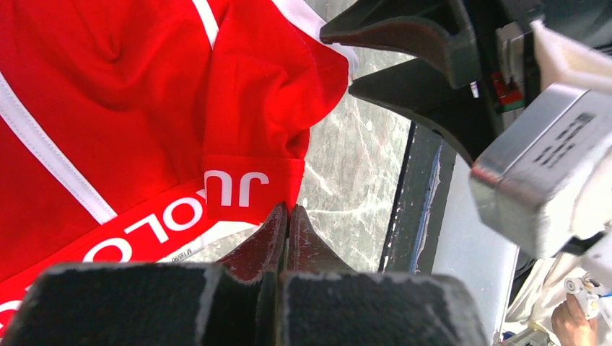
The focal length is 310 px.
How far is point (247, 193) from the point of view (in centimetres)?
17.0

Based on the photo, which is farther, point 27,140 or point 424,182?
point 424,182

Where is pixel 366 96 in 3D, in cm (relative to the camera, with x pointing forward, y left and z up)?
(22.2, -4.4, 5.6)

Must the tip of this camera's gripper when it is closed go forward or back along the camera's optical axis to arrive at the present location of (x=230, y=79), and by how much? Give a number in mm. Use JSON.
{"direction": "forward", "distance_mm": 21}

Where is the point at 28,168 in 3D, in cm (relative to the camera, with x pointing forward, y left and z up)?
(14.2, 12.8, 0.3)

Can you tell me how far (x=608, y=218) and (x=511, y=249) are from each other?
2.382 ft

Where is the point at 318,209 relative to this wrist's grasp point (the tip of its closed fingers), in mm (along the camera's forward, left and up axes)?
(131, -18, -14)

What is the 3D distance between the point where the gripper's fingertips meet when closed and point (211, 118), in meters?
0.068

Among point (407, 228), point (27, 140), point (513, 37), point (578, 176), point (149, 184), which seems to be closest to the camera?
point (578, 176)

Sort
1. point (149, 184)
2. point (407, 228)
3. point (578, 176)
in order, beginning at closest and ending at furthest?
1. point (578, 176)
2. point (149, 184)
3. point (407, 228)

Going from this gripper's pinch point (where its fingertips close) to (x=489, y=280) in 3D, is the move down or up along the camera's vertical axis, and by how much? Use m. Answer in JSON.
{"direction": "down", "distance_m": 0.192}

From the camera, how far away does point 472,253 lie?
1.750 feet

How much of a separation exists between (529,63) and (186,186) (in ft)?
0.594

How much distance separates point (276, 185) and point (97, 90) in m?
0.101

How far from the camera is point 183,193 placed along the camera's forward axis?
0.190 meters

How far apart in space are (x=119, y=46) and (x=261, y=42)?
0.073 meters

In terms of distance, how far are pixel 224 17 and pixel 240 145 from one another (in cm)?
7.7

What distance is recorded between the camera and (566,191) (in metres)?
0.084

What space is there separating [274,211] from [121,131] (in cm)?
9.9

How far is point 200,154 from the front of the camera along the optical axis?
18.9cm

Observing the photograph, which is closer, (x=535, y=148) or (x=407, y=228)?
(x=535, y=148)

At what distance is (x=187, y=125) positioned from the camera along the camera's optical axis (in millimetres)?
180

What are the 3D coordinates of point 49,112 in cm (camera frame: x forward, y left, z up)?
(14.4, 12.0, 2.9)

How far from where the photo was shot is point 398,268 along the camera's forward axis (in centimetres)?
38.1

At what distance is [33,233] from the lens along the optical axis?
146mm

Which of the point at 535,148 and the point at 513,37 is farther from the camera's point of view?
the point at 513,37

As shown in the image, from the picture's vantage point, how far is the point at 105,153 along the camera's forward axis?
0.160m
